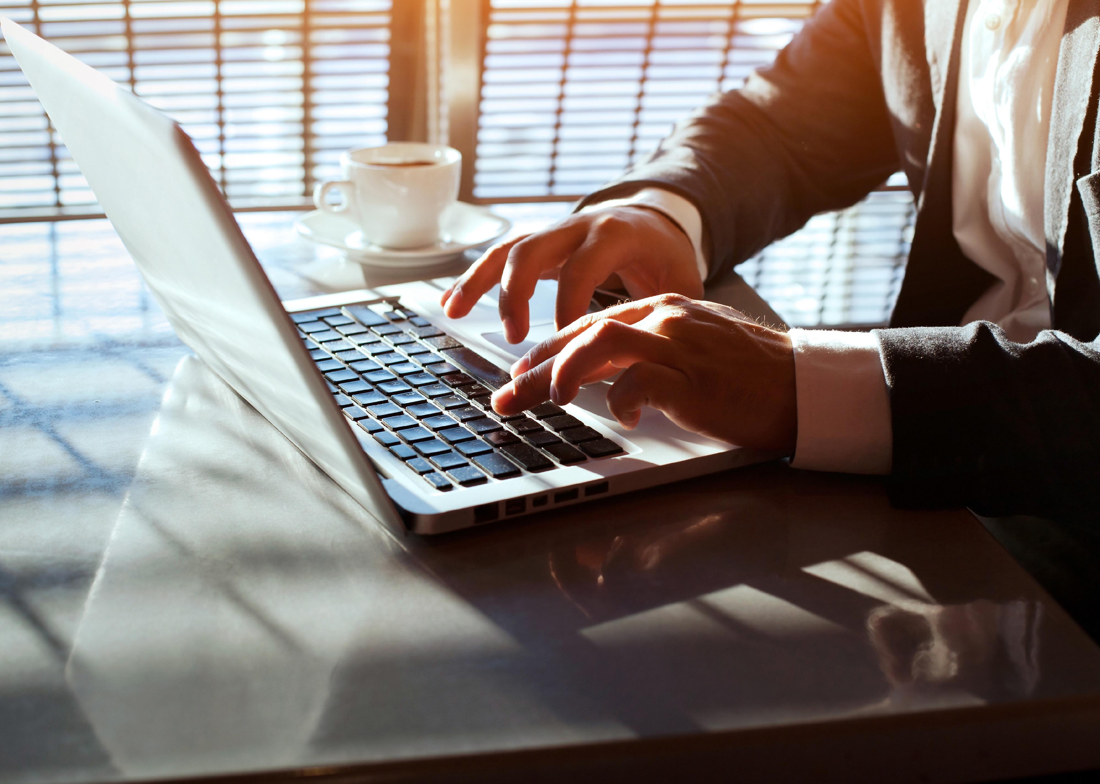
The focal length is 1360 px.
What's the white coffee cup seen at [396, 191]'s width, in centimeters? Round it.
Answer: around 11cm
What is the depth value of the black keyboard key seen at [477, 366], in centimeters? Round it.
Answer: around 78cm
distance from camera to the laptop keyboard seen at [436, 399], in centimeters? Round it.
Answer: around 73cm
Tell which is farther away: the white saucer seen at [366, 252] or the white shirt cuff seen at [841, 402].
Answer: the white saucer
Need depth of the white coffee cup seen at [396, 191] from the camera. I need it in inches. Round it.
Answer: around 39in
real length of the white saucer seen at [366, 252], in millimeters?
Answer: around 163mm
